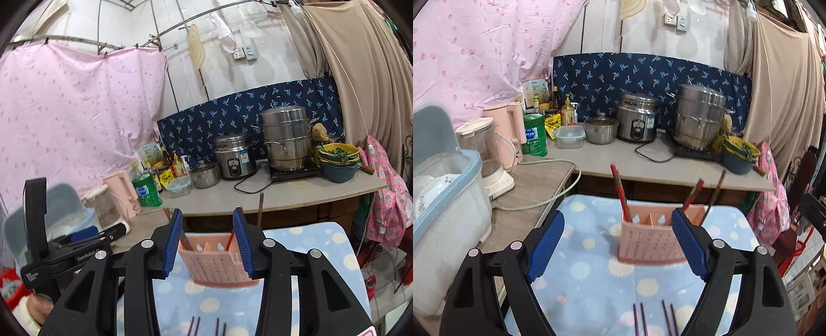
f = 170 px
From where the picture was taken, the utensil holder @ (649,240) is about 0.309 m away.
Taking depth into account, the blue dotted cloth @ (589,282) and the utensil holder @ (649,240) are 0.168 m apart.
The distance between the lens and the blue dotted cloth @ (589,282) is 0.304 m.
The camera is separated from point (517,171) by 0.536 m.
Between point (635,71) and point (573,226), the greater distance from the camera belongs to point (635,71).
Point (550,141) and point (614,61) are 0.651 m apart.
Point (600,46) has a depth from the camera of 0.956 m.
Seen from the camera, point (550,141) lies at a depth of 0.854 m.
